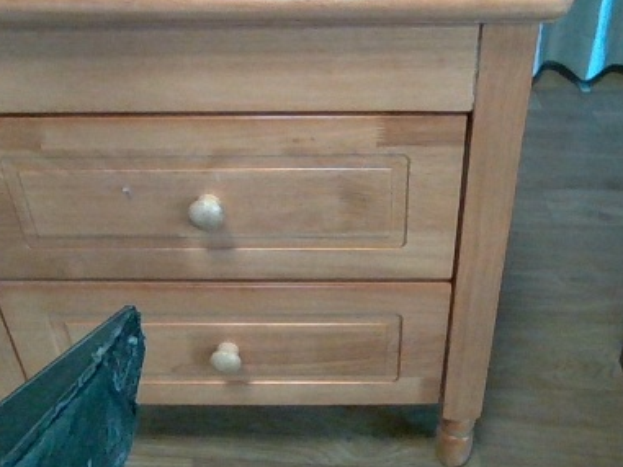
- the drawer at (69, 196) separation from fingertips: 43 cm
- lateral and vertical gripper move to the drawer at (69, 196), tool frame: left: 21 cm, then down: 18 cm
